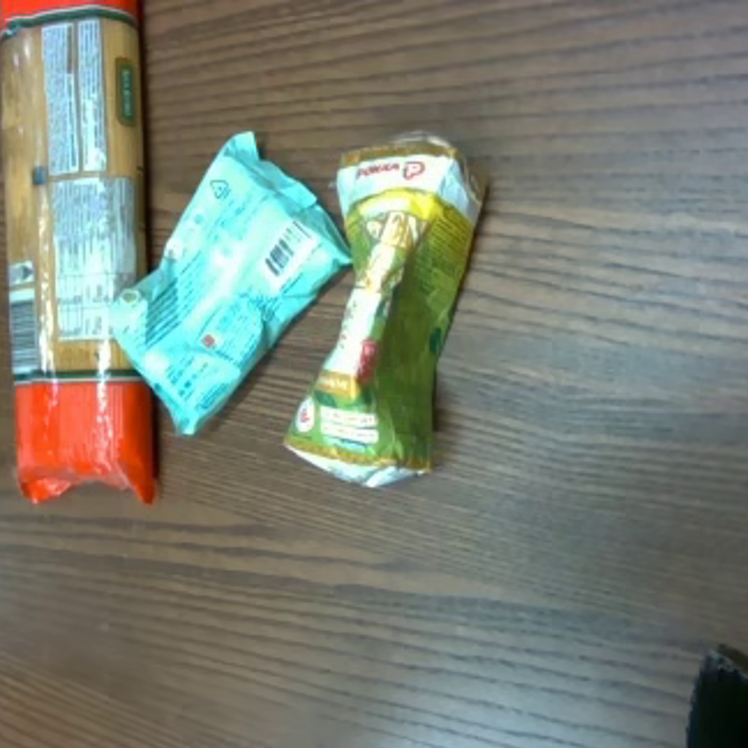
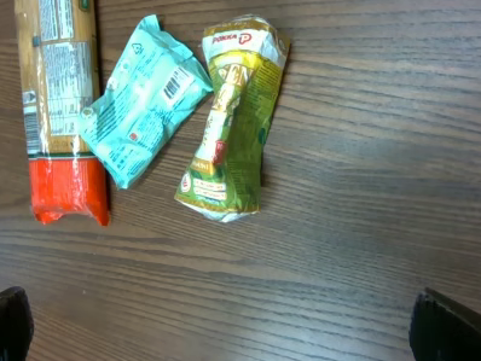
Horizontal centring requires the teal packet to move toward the right.
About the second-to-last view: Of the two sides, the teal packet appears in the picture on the left.
